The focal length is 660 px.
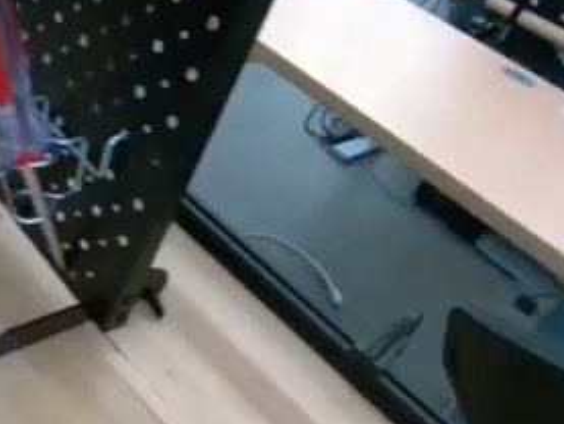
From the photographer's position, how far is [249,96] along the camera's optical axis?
2855mm

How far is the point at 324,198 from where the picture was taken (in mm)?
2433

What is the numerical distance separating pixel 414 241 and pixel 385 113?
1.489m

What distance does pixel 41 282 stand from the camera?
40.4 centimetres

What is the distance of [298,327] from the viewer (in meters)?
0.480

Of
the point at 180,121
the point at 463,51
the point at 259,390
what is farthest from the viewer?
the point at 463,51

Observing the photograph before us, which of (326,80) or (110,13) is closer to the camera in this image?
(110,13)

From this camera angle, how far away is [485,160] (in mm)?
1059

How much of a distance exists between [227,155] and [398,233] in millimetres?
671

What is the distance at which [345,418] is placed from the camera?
1.441ft

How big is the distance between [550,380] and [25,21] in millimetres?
332

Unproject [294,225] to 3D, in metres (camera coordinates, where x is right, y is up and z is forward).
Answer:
(0.030, -0.044, 2.207)

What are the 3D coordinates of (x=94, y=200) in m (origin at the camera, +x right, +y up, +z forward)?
(-0.102, 0.006, 0.346)

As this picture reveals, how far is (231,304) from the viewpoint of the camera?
18.69 inches

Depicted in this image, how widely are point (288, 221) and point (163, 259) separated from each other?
1724 mm

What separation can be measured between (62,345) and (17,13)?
19.4 centimetres

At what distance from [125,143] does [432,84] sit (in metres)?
1.017

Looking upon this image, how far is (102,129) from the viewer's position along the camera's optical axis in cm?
33.1

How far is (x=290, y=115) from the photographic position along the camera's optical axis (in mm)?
2880

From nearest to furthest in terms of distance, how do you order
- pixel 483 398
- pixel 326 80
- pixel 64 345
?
pixel 483 398, pixel 64 345, pixel 326 80

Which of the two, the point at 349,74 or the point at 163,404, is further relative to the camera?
the point at 349,74

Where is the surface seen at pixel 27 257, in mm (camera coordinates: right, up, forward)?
(-169, -31, 415)

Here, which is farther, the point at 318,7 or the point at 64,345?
the point at 318,7
